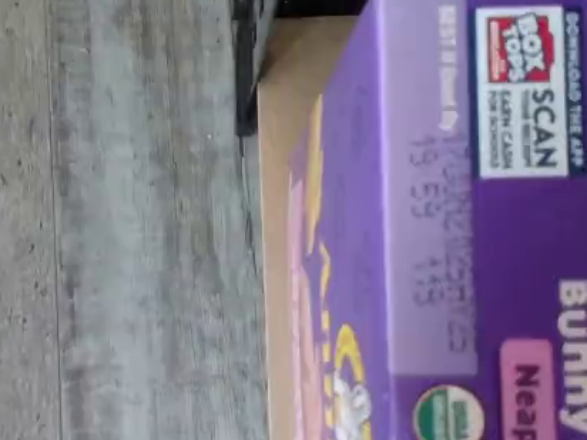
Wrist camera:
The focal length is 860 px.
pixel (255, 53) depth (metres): 0.320
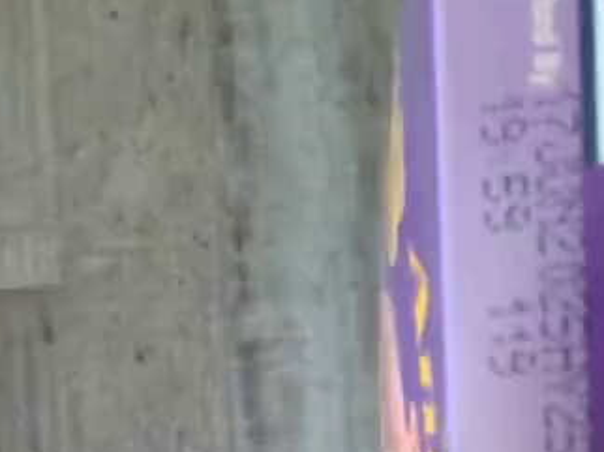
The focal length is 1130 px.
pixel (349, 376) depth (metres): 0.397
